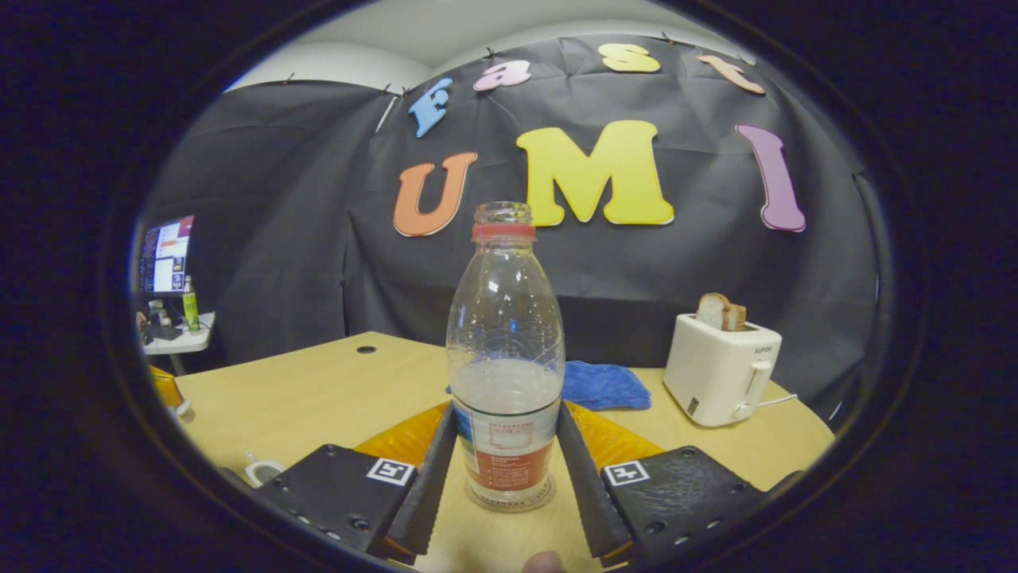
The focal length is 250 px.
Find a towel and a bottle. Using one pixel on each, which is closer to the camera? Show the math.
Towel: pixel (602, 387), depth: about 38.4 cm
Bottle: pixel (503, 333), depth: about 10.0 cm
Depths: 10.0 < 38.4
Answer: bottle
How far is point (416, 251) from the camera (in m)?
0.645
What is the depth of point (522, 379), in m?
0.100
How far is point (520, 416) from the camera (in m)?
0.099
